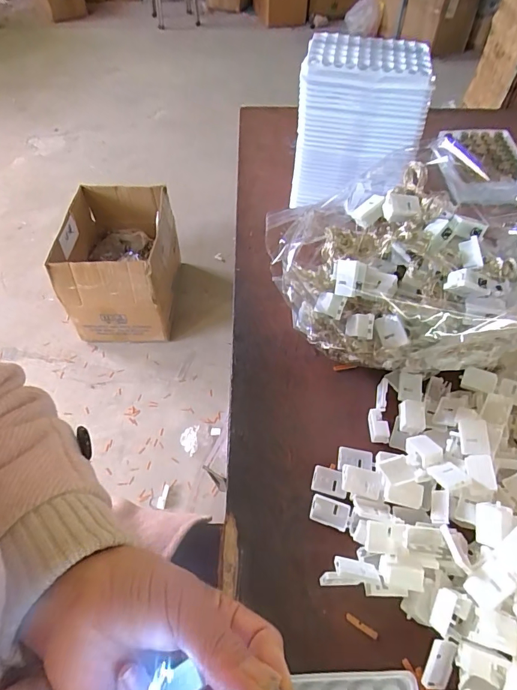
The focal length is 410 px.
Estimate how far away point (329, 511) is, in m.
0.300
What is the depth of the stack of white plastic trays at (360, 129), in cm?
47.8
